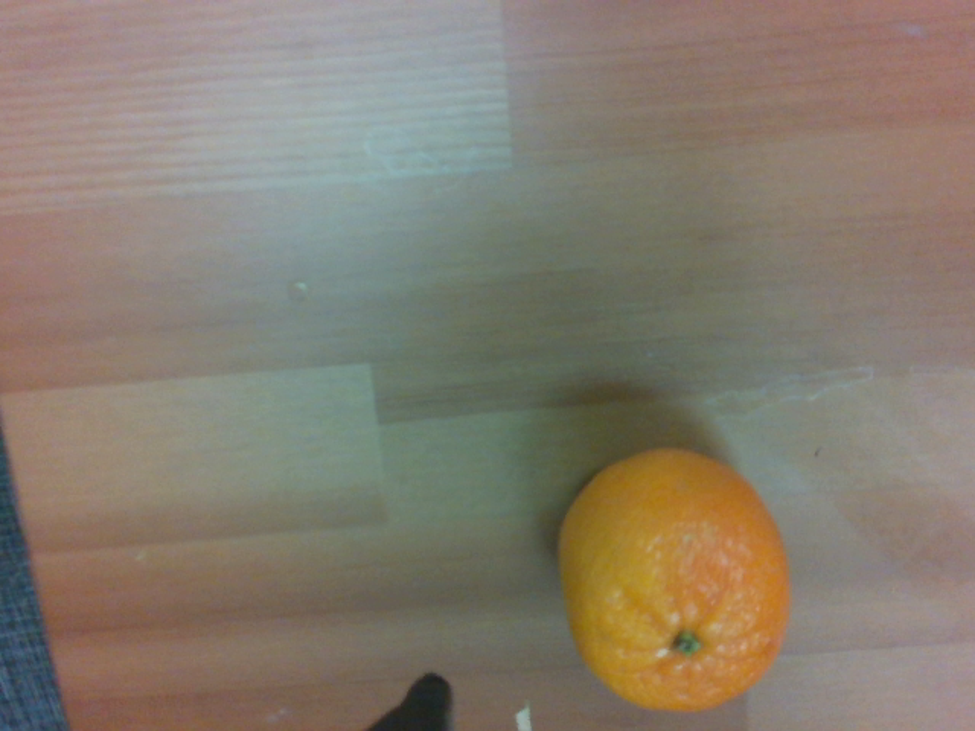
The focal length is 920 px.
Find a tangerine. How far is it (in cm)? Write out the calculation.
Position in the image: (674, 579)
Opposite edges: (566, 602), (785, 558)
Size in pixels = √((785 - 566)² + (602 - 558)²) = 223 px
Real size ≈ 4.5 cm
Distance from the camera = focal length · real size / size in pixels = 920 · 4.5 / 223 = 18.6 cm
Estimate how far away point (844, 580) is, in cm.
22.0
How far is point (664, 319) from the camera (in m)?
0.206
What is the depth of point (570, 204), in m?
0.200
